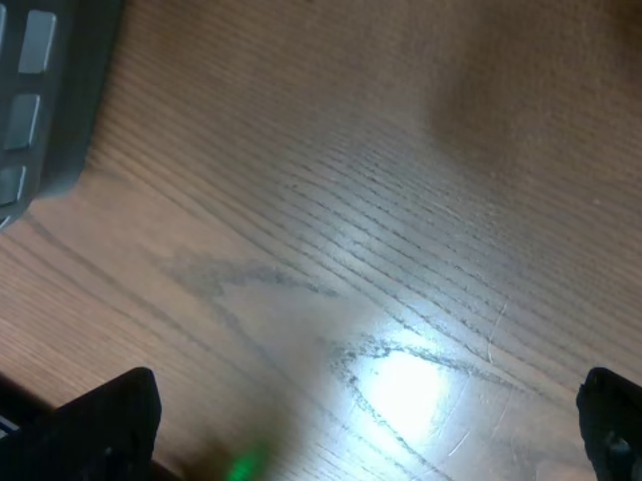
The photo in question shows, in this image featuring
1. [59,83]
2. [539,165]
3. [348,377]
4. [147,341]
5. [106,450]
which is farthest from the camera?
[147,341]

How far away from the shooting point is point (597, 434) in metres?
0.079

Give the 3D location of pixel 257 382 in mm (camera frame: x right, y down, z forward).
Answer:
(-39, 88, 273)

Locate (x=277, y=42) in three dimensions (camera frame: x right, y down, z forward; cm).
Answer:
(-2.0, -9.4, 20.8)

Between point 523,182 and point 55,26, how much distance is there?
21.0 cm

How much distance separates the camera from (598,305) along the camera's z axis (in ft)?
0.615

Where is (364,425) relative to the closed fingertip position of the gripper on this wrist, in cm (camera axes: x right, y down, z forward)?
(1.7, 7.5, 15.8)

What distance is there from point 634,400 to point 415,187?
144mm

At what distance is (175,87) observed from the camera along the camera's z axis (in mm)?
235

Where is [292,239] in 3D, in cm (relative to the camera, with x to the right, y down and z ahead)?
(-1.5, 0.0, 23.6)

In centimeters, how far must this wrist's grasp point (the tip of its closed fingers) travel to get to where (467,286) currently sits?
13.0

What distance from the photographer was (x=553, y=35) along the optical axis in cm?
16.6

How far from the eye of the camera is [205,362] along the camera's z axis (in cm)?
28.3

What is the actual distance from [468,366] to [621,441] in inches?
6.07

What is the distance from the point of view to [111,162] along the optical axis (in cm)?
26.4

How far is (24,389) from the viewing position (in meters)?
0.357

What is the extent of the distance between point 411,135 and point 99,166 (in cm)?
18.5

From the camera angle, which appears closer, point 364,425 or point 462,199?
point 462,199

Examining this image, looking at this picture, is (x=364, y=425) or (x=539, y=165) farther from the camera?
(x=364, y=425)

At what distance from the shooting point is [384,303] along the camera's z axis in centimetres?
22.7

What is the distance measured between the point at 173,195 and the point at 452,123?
0.520 ft

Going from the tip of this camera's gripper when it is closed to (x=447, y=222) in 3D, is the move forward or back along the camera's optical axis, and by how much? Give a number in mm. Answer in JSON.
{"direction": "forward", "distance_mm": 108}

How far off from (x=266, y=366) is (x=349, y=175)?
0.423 feet

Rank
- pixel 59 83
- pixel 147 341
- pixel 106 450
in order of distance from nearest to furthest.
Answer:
pixel 106 450 → pixel 59 83 → pixel 147 341

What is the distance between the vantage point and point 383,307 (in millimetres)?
227

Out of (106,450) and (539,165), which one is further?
(539,165)

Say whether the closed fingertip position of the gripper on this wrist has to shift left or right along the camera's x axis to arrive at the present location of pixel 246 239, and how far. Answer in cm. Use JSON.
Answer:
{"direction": "left", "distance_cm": 4.9}
